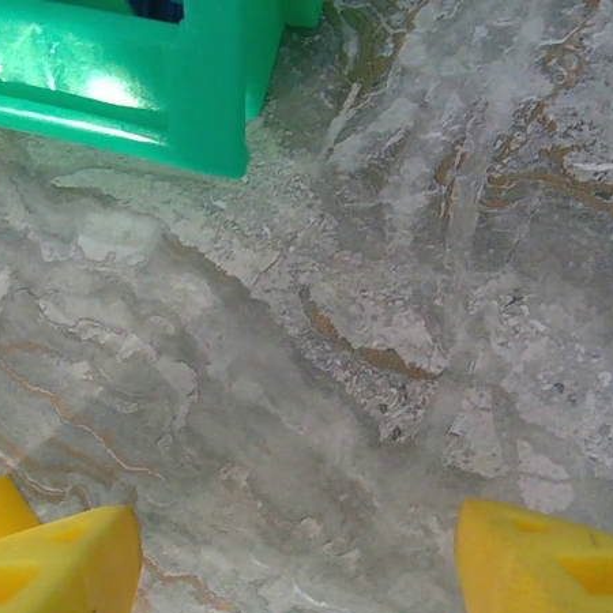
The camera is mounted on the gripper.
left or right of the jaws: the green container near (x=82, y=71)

left

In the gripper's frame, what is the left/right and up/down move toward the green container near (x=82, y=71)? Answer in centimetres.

4.6 left, then 7.3 up

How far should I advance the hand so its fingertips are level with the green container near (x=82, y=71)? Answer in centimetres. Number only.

5.6

